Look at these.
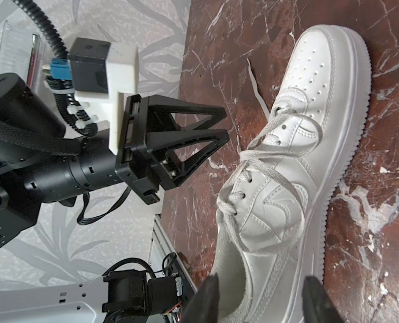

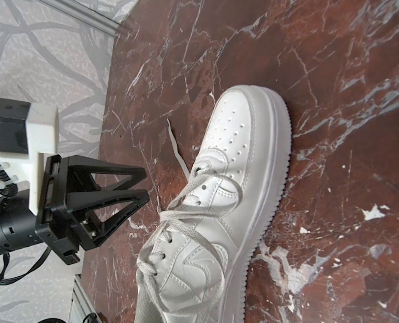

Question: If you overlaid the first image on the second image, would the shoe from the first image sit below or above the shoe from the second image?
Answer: above

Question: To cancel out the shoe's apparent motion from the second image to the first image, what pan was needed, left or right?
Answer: right

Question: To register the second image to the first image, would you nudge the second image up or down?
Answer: up

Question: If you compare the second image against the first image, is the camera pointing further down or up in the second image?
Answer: up

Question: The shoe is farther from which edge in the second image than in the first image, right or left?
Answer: right

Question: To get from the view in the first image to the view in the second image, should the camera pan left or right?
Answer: right

